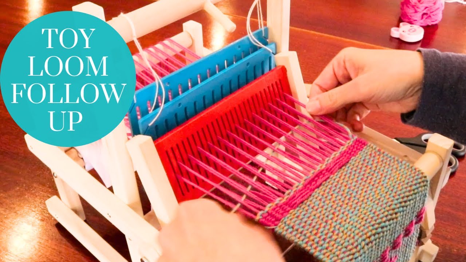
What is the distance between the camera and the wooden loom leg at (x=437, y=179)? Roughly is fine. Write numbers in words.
Seventy-three centimetres.
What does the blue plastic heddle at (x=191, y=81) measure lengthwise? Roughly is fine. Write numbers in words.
Eighteen centimetres.
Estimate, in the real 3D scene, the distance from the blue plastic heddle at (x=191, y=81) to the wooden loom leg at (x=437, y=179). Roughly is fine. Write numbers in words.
Twenty-nine centimetres.
